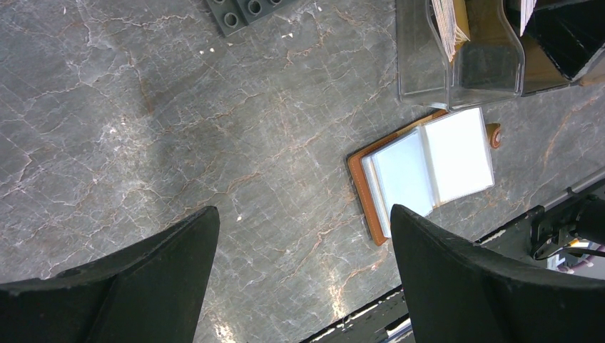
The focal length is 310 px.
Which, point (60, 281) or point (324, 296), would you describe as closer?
point (60, 281)

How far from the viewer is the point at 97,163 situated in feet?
0.69

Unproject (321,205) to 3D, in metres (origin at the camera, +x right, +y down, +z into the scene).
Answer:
(0.013, 0.031, 0.287)

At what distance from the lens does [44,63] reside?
18.5 cm

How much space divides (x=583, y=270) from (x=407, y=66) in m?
0.50

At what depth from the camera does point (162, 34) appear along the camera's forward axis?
0.669ft

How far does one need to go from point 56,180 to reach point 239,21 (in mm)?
162

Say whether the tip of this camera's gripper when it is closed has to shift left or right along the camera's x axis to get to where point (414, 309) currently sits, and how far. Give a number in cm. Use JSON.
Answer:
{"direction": "right", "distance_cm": 4.2}

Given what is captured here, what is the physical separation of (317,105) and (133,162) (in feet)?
0.48

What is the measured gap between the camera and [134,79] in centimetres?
20.5

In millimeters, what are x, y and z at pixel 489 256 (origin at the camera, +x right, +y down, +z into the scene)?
(50, 23, 85)

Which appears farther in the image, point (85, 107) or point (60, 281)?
point (85, 107)

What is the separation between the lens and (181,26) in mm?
207

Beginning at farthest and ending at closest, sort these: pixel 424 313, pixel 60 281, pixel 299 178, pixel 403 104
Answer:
pixel 403 104 > pixel 299 178 > pixel 424 313 > pixel 60 281

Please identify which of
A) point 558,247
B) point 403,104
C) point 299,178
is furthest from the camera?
point 558,247

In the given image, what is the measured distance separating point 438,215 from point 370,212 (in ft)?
0.33

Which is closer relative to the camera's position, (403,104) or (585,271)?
(403,104)

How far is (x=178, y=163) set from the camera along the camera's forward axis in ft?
0.75

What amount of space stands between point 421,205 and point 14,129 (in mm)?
332

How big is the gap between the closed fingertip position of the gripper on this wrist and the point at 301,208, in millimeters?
131

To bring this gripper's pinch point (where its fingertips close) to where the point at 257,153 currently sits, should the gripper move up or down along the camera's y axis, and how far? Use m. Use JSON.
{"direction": "up", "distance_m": 0.034}

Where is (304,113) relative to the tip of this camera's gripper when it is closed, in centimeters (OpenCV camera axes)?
(0.0, -6.8, 10.8)

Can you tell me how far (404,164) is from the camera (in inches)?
11.67

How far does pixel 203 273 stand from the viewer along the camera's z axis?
4.87 inches

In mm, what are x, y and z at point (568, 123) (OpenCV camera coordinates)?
(343, -65, 401)

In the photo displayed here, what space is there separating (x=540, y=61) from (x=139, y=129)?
1.104 ft

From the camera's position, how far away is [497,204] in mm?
389
